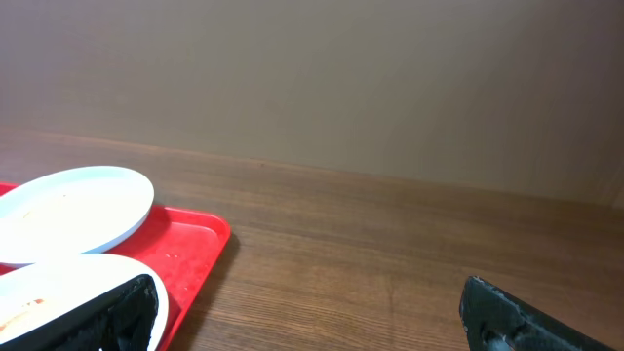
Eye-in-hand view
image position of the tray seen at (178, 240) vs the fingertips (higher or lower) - higher
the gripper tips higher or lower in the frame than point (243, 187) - lower
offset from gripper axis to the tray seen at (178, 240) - left by 16 centimeters; down by 16 centimeters
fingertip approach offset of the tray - 25 centimeters
